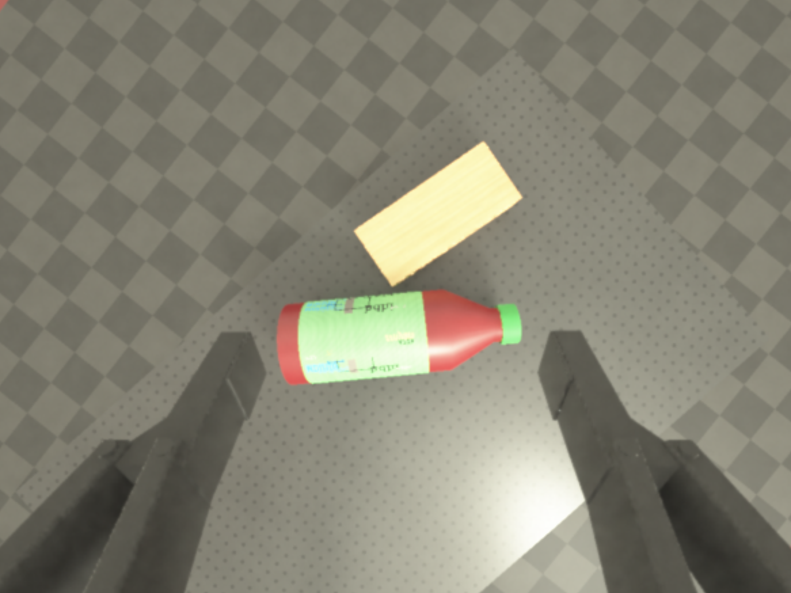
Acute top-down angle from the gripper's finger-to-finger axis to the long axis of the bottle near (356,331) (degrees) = 5
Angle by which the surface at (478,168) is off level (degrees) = 0
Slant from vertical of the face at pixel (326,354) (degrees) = 78
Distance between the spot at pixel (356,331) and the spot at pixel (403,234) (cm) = 8.4
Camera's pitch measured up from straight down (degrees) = 3
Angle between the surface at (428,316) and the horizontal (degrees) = 26
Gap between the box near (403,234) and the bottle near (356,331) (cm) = 0.6
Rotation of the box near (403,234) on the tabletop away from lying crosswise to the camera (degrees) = 35
